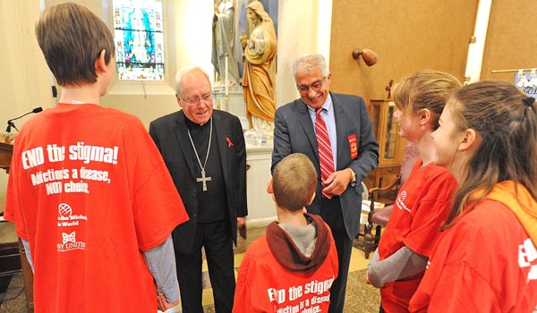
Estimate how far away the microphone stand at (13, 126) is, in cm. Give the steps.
Opposite edges: (6, 126), (42, 110)
Actual span ~ 27.9 cm
Apparent span = sqrt((42 - 6)**2 + (126 - 110)**2) = 39 px
Focal length ~ 320 px
Distance from the camera = focal length * actual span / apparent span = 320 * 27.9 / 39 = 228.9 cm
